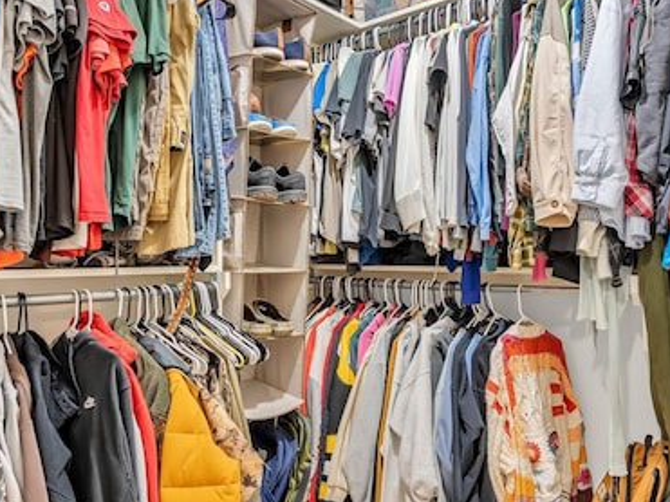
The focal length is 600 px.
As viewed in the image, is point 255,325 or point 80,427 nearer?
point 80,427

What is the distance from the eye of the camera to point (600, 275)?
1711 mm

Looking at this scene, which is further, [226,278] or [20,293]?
[226,278]

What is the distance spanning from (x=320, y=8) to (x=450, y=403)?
1452 millimetres

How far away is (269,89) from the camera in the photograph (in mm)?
2208

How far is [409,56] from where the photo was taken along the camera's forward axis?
215cm

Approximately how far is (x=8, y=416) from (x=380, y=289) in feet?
5.35

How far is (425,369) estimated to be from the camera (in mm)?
2005

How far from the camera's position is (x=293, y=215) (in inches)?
83.6

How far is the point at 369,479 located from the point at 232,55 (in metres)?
1.47

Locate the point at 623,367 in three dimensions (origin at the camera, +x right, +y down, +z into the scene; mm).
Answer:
(1028, 417, 2095)

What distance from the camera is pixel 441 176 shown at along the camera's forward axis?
1961 mm

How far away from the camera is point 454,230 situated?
1.95 m

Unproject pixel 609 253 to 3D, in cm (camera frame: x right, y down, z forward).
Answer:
(78, 1, 170)

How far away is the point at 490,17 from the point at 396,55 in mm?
338

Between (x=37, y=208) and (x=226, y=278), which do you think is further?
(x=226, y=278)

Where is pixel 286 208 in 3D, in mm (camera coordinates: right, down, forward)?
(-174, -148, 2145)

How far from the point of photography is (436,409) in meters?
1.97

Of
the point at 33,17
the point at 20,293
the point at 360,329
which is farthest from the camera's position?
the point at 360,329

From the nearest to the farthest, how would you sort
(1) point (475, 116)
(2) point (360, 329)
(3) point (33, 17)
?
(3) point (33, 17) < (1) point (475, 116) < (2) point (360, 329)

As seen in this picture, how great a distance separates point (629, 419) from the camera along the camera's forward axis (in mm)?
2080

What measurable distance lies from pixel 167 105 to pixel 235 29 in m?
0.60

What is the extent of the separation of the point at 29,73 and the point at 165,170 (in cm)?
34
